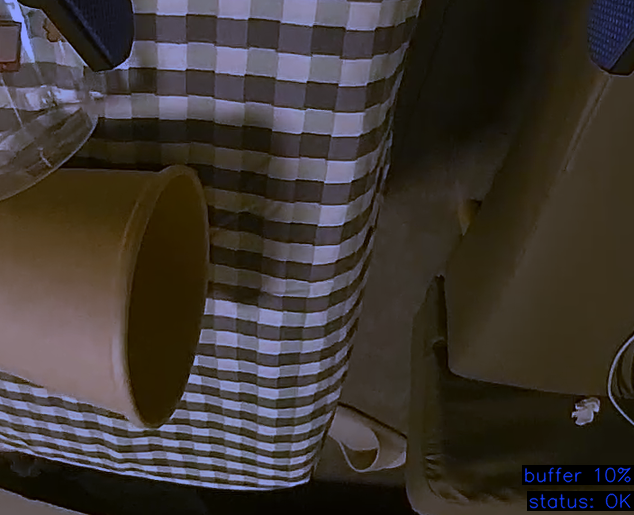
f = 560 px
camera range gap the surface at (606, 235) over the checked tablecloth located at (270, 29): 30.5 centimeters
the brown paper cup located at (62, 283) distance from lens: 14.3 centimeters
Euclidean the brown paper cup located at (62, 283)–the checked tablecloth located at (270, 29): 9.8 centimeters
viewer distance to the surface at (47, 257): 14.5 centimeters
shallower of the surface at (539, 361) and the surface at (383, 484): the surface at (539, 361)
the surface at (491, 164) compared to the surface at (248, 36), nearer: the surface at (248, 36)
